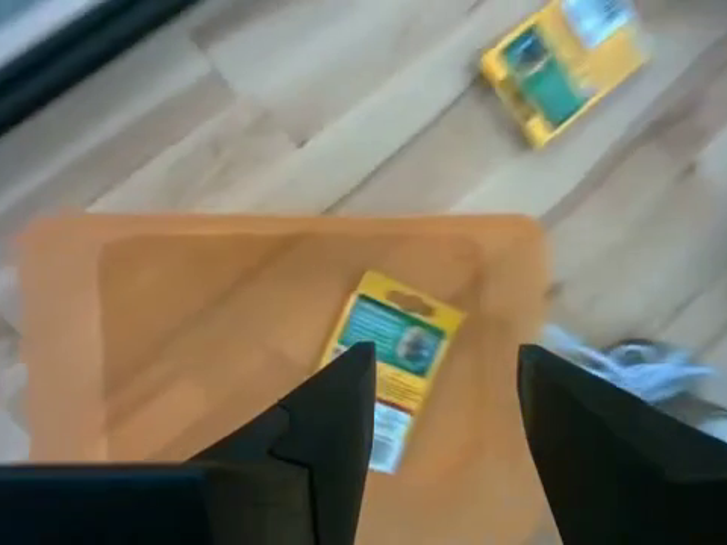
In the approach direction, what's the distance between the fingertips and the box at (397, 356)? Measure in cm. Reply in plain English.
Counting only the direction the gripper points, the box at (397, 356) is ahead of the jaw tips by 17.5 centimeters.
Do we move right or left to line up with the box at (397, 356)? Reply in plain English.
The side of the gripper that the box at (397, 356) is on is the left.
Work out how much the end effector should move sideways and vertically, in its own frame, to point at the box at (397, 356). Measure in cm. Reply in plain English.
In the tool frame, pointing the fingers straight at the box at (397, 356) calls for a shift of 1.4 centimeters to the left and 9.6 centimeters down.
